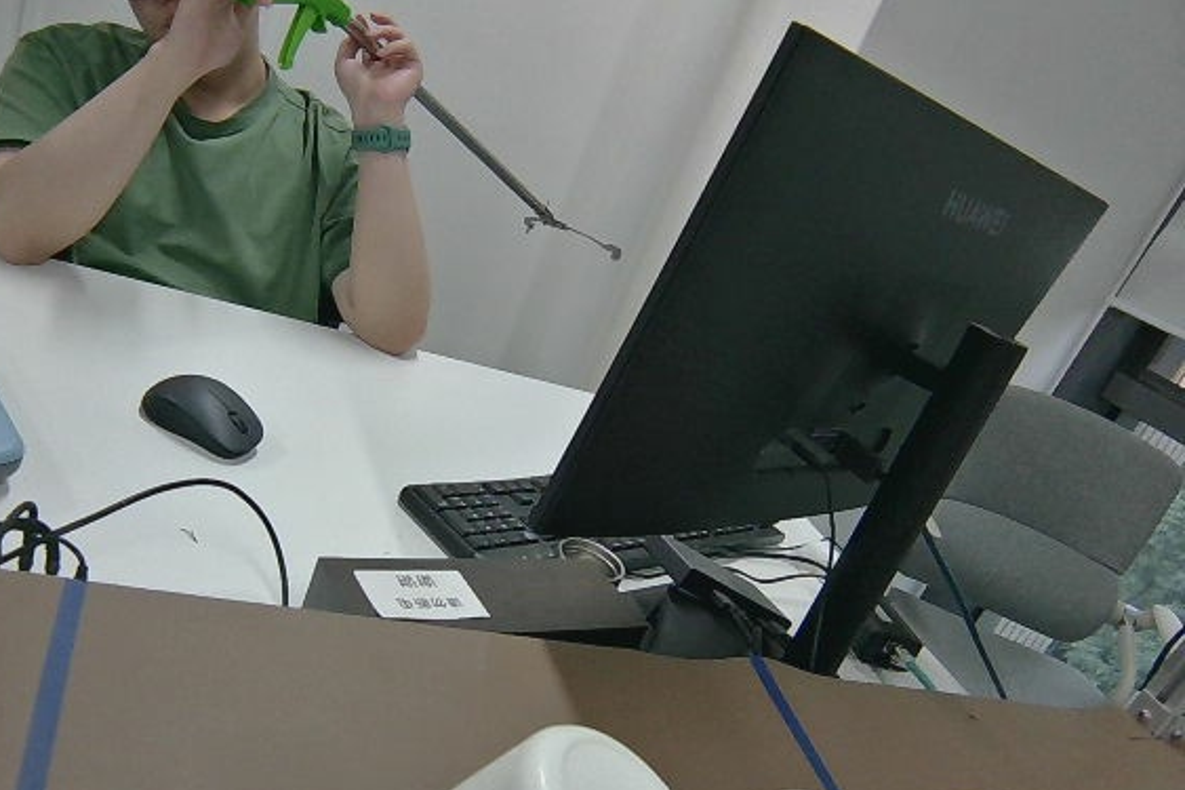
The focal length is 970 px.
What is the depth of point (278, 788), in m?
0.40
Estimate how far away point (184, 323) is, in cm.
101.4
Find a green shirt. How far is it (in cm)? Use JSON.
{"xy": [232, 213], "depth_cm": 113.9}
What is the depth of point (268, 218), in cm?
116.0
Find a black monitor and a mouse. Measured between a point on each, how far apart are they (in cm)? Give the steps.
Black monitor: pixel (817, 352), depth ~ 64.5 cm
Mouse: pixel (190, 405), depth ~ 81.1 cm
Offset across the image ~ 47.1 cm
Depth offset = 81.1 - 64.5 = 16.6 cm
Total distance = sqrt(offset across the image**2 + depth offset**2) = sqrt(47.1**2 + 16.6**2) = 49.9 cm
